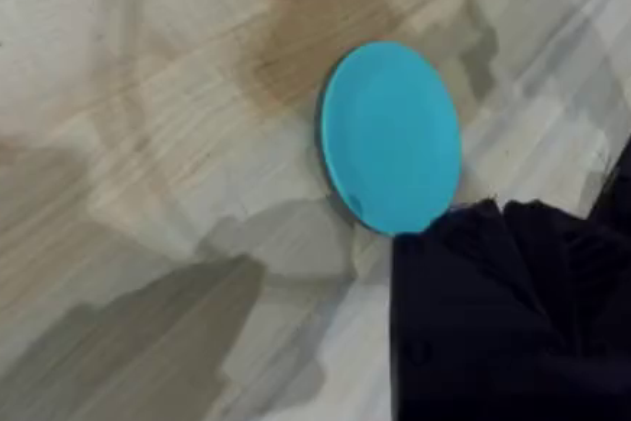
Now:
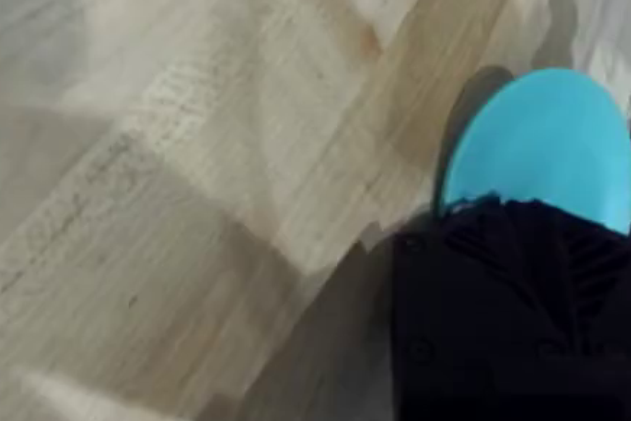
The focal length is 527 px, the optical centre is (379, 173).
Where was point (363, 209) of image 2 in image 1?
[260, 74]
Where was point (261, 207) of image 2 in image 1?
[184, 33]
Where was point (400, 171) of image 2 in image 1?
[295, 69]
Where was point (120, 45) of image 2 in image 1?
out of view
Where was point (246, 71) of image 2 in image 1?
out of view
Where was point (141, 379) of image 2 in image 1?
[94, 73]
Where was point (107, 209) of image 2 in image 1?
out of view
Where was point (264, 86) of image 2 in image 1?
out of view
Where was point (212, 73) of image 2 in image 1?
out of view
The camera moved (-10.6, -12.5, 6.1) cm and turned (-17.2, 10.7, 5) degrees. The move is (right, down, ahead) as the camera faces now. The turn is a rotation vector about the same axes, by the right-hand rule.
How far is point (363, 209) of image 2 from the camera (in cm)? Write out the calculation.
Same point in image 1: (260, 74)
Lens distortion: small
Without the rotation = (260, 74) rotated by (17.2, -10.7, -5) degrees = (112, -101)
Disparity in y = -101 − 209 = -310 px
Pixels from centre = -101 − 173 = -274 px
Depth = (focal length × move down − pixels from centre × move ahead) ÷ disparity = (527 × (-12.5) − (-274) × 6.1) ÷ (-310) = (-6587.5 − (-1671.4)) ÷ (-310) = -4916.1 ÷ (-310) = 15.9 cm
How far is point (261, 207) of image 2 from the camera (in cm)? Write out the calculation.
Same point in image 1: (184, 33)
Lens distortion: small
Without the rotation = (184, 33) rotated by (17.2, -10.7, -5) degrees = (-1, -156)
Disparity in y = -156 − 207 = -363 px
Pixels from centre = -156 − 173 = -329 px
Depth = (focal length × move down − pixels from centre × move ahead) ÷ disparity = (527 × (-12.5) − (-329) × 6.1) ÷ (-363) = (-6587.5 − (-2006.9)) ÷ (-363) = -4580.6 ÷ (-363) = 12.6 cm
